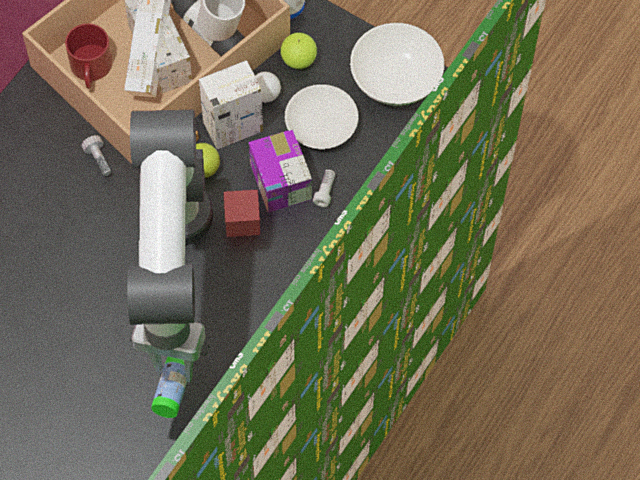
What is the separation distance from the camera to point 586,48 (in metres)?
4.631

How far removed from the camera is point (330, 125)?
354.0 centimetres

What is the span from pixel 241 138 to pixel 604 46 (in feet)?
4.678

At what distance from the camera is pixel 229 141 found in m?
3.515

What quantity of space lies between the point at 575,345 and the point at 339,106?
3.418 feet

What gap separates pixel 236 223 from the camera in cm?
339.6

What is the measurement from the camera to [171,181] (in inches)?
117.57

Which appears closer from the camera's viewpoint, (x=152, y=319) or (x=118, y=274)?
(x=152, y=319)

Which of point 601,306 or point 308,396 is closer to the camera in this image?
point 308,396

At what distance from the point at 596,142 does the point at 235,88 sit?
139.0 cm

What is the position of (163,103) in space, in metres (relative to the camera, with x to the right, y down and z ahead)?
(-0.297, -0.259, 3.560)

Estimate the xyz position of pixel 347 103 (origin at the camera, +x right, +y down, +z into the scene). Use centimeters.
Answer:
(5.2, -25.8, 354.1)

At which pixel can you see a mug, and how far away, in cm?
(89,52), 360.3 cm

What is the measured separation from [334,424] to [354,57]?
2.291 feet

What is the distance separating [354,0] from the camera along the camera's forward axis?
468.8cm

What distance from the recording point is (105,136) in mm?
3521

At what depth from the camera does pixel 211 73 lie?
3470 millimetres

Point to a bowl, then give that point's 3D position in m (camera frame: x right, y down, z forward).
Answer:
(397, 63), at (0.149, -0.338, 3.600)

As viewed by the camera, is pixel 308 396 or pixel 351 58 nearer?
pixel 308 396
